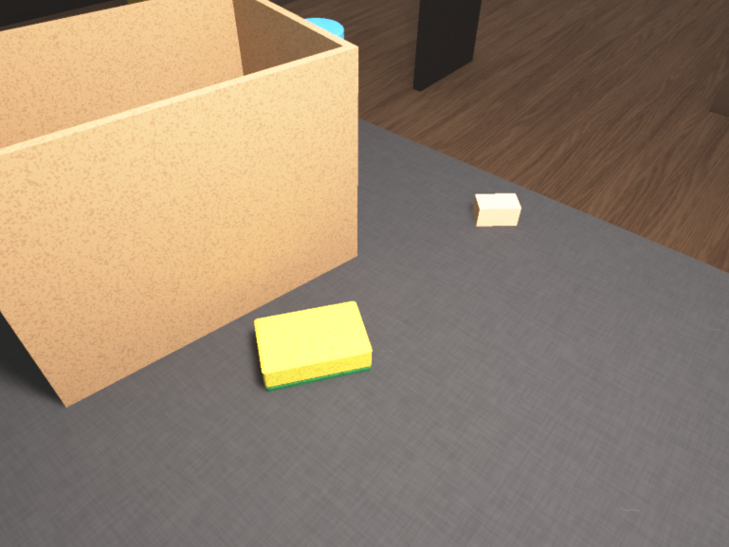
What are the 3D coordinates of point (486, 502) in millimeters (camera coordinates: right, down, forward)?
(87, 164, 387)

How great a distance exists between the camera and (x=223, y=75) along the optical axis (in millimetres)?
570

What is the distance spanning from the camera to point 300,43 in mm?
468

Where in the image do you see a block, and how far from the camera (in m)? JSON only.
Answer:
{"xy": [496, 209], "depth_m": 0.597}

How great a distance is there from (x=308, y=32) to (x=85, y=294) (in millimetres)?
273

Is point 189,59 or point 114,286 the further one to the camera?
point 189,59

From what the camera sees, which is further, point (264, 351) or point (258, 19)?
point (258, 19)

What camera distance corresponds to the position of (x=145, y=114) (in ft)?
1.12

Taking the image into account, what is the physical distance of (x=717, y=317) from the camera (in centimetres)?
51.8

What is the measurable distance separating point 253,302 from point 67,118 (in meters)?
0.24

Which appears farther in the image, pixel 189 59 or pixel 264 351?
pixel 189 59

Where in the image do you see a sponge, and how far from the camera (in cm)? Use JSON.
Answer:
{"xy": [312, 346], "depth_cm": 44.9}

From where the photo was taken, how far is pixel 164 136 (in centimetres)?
36.0

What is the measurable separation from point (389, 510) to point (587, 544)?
13.6 cm

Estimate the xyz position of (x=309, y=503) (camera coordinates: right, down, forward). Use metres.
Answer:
(-0.039, 0.164, 0.385)

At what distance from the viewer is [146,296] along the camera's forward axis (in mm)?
425

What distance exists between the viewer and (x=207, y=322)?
19.13 inches

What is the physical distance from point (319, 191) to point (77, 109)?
240 millimetres

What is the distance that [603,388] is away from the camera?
0.46 meters
